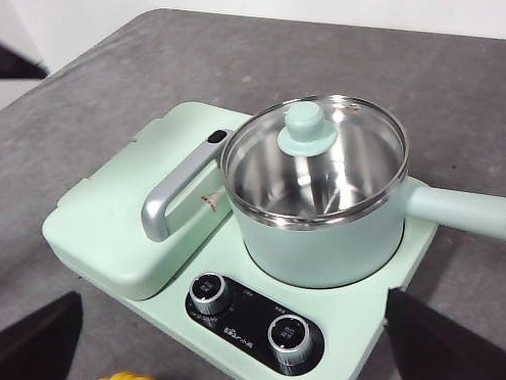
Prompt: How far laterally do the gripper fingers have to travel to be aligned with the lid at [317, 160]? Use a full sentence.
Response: Taken left-right from the claw, the lid at [317, 160] is located 7.2 cm to the right.

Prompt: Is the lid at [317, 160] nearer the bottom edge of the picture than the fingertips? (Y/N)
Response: N.

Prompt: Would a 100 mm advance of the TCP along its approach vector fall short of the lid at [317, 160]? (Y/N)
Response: Y

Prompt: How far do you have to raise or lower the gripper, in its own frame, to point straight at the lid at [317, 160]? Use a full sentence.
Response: The up/down offset of the lid at [317, 160] from the tool axis, in gripper coordinates, is 4.5 cm down.

